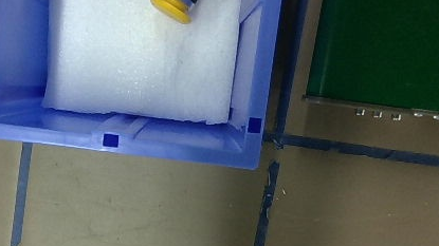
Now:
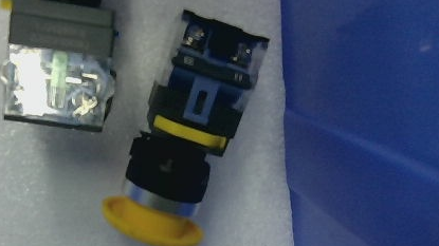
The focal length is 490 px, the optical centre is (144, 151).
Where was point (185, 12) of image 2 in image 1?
out of view
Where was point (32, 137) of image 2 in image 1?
out of view
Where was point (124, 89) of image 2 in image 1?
out of view
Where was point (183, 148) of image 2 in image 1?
out of view
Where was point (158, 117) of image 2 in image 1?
out of view
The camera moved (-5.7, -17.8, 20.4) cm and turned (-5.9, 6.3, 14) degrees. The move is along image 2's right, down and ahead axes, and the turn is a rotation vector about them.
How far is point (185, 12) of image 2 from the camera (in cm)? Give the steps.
In image 1: out of view, so can't triangulate
Estimated depth ~ 15.7 cm
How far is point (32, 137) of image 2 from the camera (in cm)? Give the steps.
In image 1: out of view, so can't triangulate
Estimated depth ~ 19.1 cm
